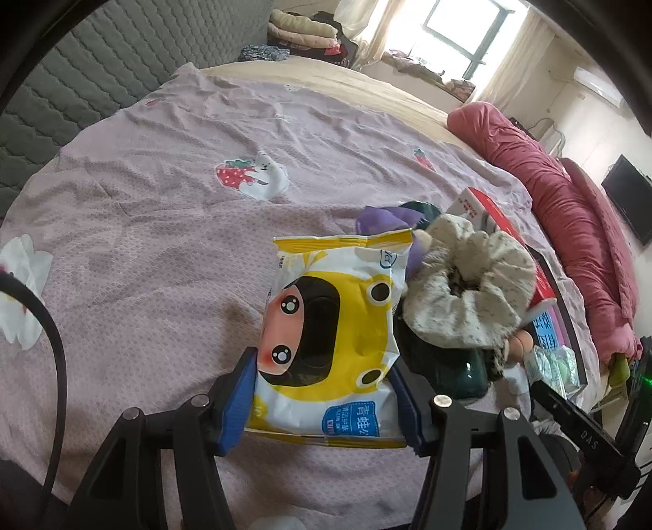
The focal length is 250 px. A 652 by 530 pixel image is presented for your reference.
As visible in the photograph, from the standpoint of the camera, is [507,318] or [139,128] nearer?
[507,318]

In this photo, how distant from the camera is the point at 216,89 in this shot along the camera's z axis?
373 millimetres

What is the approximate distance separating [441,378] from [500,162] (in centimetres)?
113.1

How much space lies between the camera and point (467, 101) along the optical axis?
1940 mm

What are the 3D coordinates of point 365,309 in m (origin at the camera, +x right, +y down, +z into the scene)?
(0.018, 0.011, 0.106)

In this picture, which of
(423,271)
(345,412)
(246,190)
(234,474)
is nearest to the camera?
(345,412)

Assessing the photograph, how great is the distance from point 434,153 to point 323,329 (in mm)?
608

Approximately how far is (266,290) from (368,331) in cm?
10.3

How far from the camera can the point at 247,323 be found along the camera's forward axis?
0.166 meters

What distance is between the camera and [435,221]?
0.172 meters

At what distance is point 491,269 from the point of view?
132mm

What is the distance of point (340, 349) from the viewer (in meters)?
0.102

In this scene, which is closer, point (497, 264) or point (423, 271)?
point (497, 264)

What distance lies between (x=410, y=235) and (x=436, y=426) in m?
0.084

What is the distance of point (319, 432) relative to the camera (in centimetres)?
8.6

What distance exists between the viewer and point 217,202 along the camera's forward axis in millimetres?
216

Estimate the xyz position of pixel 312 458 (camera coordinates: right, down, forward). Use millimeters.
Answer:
(-6, 109, 130)

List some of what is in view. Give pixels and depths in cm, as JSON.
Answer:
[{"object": "lilac bedsheet", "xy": [162, 244], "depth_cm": 16.5}]
